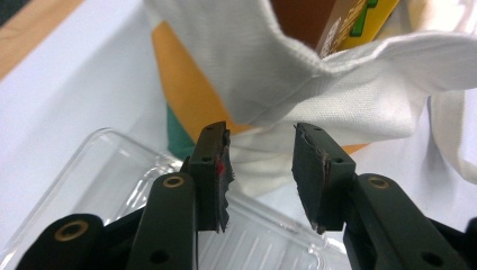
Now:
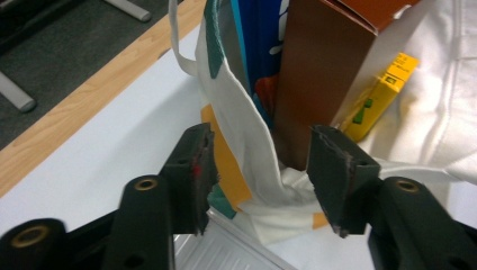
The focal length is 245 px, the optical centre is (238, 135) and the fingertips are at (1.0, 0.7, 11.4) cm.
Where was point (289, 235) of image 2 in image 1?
[279, 183]
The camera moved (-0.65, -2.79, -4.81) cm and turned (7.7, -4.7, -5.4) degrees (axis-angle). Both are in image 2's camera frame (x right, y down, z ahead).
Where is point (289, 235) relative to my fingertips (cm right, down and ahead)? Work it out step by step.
Match in image 1: (279, 183)
Lens distortion: small, but there's too little parallax to triangulate reliably
Estimated depth: about 22.9 cm
Right of the camera = (x - centre x) * depth / focal length = (289 - 238) * 22.9 / 245 = 4.8 cm
Down from the camera = (y - centre y) * depth / focal length = (235 - 135) * 22.9 / 245 = 9.3 cm
From the fingertips = (right, down, depth) - fingertips = (4.8, 9.3, 22.9) - (1.0, 0.7, 11.4) = (3.8, 8.6, 11.5) cm
If I closed now, would that point be between the fingertips? no
